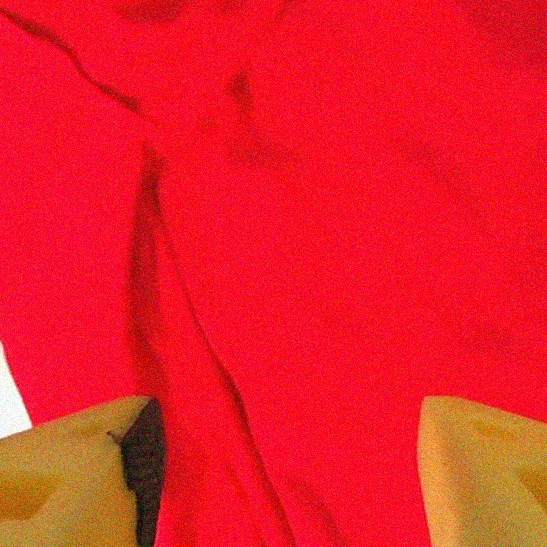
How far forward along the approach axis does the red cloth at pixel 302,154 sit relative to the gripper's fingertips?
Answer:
Roughly 0.099 metres.
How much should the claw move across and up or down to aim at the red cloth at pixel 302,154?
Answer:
Right 0.005 metres, then up 0.004 metres.
